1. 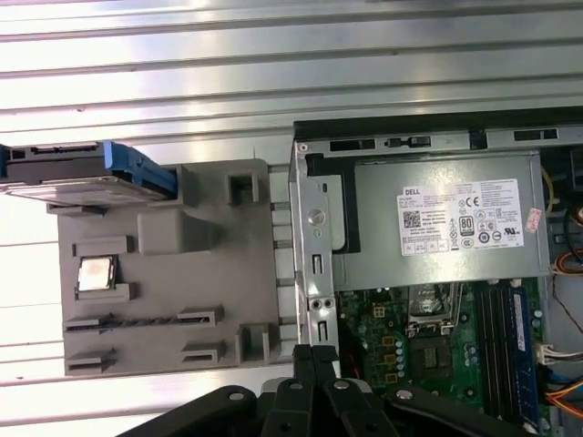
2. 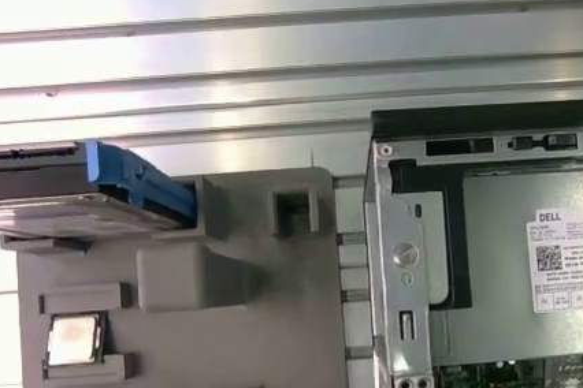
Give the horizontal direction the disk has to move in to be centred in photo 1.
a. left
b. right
b
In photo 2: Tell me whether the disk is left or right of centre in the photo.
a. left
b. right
a
